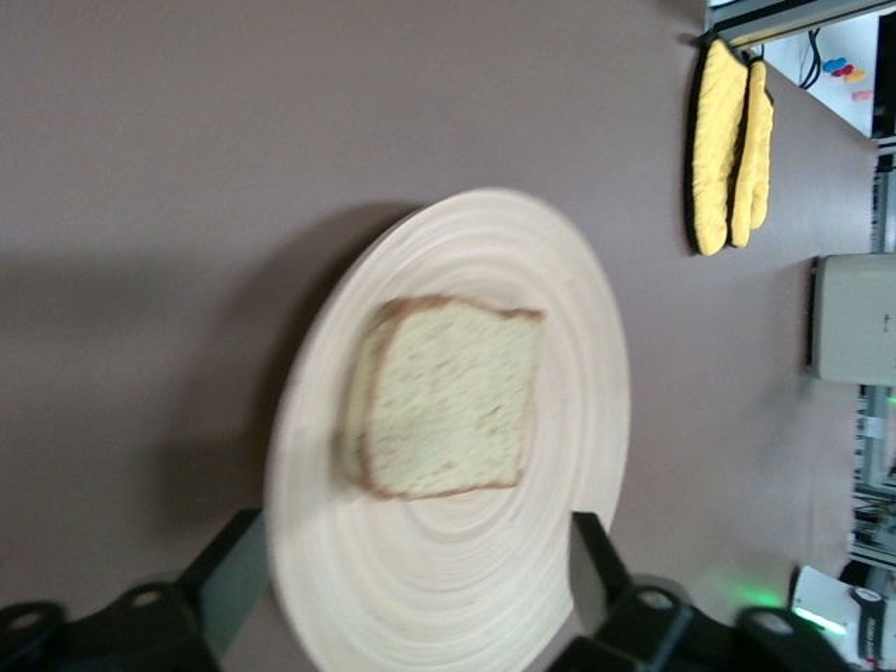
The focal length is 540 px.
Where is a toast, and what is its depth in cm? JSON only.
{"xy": [445, 399], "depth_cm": 29.1}
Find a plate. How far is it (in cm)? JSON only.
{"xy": [560, 310], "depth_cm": 38.5}
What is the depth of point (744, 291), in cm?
75.6
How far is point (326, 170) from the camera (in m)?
0.28
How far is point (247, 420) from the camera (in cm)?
25.5
